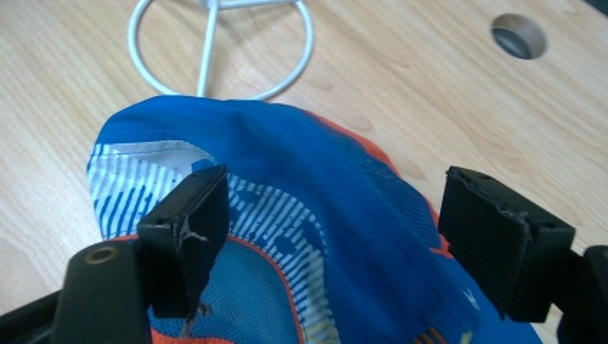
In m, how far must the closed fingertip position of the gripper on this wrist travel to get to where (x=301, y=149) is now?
0.02

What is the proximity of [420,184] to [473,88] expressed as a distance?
9.7 cm

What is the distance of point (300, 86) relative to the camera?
232mm

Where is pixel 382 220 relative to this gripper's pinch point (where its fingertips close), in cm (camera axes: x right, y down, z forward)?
(2.0, 1.1, 0.3)

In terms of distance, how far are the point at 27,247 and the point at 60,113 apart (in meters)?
0.09

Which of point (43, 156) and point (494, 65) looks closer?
point (43, 156)

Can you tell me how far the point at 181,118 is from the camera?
13.2 centimetres

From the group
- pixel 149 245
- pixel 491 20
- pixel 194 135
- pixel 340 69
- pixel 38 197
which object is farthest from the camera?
pixel 491 20

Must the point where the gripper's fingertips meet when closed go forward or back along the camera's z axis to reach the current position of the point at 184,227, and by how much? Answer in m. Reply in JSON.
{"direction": "back", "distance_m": 0.043}

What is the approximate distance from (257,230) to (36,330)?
0.10 metres

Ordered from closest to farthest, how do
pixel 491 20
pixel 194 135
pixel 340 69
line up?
pixel 194 135 < pixel 340 69 < pixel 491 20

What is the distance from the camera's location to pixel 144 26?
0.24 m

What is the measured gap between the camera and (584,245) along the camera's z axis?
0.688ft

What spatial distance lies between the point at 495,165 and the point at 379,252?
0.523 feet

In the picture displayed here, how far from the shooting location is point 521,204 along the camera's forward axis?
0.244ft

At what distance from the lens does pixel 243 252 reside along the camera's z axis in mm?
160

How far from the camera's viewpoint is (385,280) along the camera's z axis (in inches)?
4.52

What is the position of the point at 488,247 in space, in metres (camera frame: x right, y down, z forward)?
(0.046, 0.019, 0.078)

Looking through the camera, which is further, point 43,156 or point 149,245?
point 43,156

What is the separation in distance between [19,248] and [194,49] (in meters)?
0.17

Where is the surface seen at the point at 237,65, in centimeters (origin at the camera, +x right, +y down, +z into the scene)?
(-5.0, -8.0, 23.3)

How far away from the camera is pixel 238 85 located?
22.8 centimetres

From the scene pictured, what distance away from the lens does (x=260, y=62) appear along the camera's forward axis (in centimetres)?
23.6

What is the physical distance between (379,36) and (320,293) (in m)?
0.21

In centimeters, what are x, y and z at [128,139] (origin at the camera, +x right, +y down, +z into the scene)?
(-7.7, -1.4, 13.7)

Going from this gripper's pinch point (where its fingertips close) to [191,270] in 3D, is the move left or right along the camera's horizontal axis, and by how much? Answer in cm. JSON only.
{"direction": "left", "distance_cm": 3.5}

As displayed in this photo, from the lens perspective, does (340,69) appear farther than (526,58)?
No
